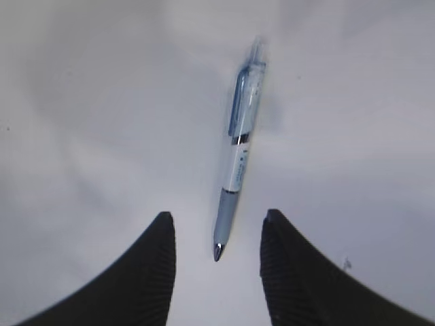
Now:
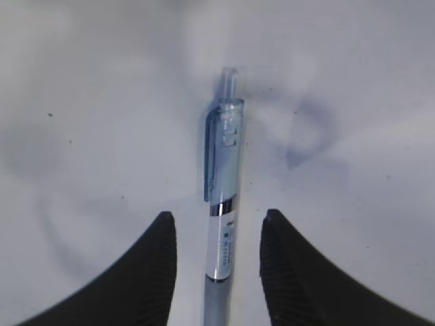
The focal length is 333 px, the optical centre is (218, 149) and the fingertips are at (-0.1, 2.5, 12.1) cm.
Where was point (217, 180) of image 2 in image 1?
[239, 119]
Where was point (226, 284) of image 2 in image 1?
[236, 197]
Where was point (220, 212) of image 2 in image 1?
[238, 142]
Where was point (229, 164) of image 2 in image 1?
[250, 108]
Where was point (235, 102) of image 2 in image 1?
[260, 65]
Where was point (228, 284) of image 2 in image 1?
[237, 197]
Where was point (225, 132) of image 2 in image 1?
[251, 84]
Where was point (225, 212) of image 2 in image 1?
[243, 143]
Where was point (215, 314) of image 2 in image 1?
[224, 221]
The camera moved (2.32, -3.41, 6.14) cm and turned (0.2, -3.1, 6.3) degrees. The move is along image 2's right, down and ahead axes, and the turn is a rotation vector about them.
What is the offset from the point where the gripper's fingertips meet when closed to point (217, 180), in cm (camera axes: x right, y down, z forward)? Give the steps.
Same point in image 1: (239, 119)
Lens distortion: small
Corrected for the turn = (239, 119) rotated by (-0.2, 3.1, -6.3) degrees = (254, 117)
Shift in y = 117 − 180 = -63 px
Pixels from centre = 117 − 149 = -32 px
Depth = (focal length × move down − pixels from centre × move ahead) ÷ shift = (333 × (-3.41) − (-32) × 6.14) ÷ (-63) = (-1135.53 − (-196.48)) ÷ (-63) = -939.05 ÷ (-63) = 14.9 cm
Right of the camera = (x − centre x) × depth ÷ focal length = (217 − 218) × 14.9 ÷ 333 = 0.0 cm
Down from the camera = (y − centre y) × depth ÷ focal length = (180 − 149) × 14.9 ÷ 333 = 1.4 cm
Offset = (right, down, depth) − fingertips = (0.0, 1.4, 14.9) − (-0.1, 2.5, 12.1) = (0.1, -1.1, 2.8) cm
Between the fingers? no
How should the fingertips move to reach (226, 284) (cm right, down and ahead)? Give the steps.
Same point in image 1: (236, 197)
Lens distortion: small
Corrected for the turn = (236, 197) rotated by (-0.2, 3.1, -6.3) degrees = (259, 195)
Shift in y = 195 − 284 = -89 px
Pixels from centre = 195 − 149 = 46 px
Depth = (focal length × move down − pixels from centre × move ahead) ÷ shift = (333 × (-3.41) − 46 × 6.14) ÷ (-89) = (-1135.53 − 282.44) ÷ (-89) = -1417.97 ÷ (-89) = 15.9 cm
Right of the camera = (x − centre x) × depth ÷ focal length = (226 − 218) × 15.9 ÷ 333 = 0.4 cm
Down from the camera = (y − centre y) × depth ÷ focal length = (284 − 149) × 15.9 ÷ 333 = 6.4 cm
Offset = (right, down, depth) − fingertips = (0.4, 6.4, 15.9) − (-0.1, 2.5, 12.1) = (0.5, 3.9, 3.8) cm
Between the fingers? no
